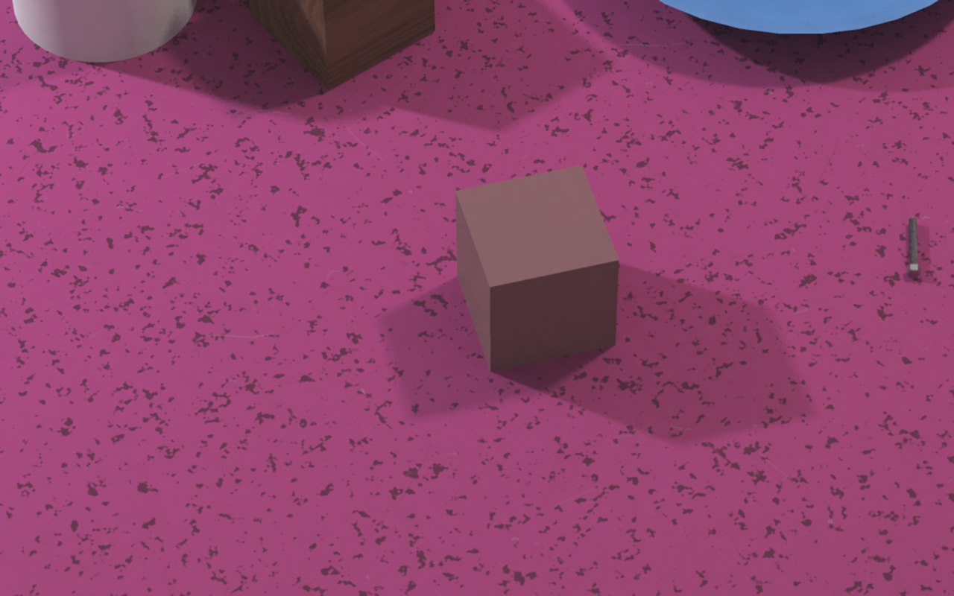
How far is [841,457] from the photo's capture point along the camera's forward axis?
3.709ft

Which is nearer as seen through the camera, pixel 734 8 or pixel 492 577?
pixel 492 577

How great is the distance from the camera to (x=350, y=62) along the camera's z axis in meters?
1.245

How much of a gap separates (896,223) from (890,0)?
0.342 ft

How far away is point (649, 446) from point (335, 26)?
8.42 inches

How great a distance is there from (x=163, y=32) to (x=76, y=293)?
13.2cm

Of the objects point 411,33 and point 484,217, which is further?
point 411,33

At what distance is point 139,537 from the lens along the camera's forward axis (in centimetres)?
111.0

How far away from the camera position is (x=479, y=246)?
3.718 feet

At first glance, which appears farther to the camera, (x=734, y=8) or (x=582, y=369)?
(x=734, y=8)

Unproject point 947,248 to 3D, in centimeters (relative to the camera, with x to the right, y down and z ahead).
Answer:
(17.5, -1.8, 119.3)

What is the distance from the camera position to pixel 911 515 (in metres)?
1.114

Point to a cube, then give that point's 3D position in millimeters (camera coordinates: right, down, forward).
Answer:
(536, 267), at (21, -11, 1127)

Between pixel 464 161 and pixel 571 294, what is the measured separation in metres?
0.108

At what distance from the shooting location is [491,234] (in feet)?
3.730

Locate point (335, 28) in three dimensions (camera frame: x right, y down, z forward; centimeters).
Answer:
(-5.4, -10.3, 122.6)

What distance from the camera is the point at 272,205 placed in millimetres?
1210

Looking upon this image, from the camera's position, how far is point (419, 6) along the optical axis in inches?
49.27
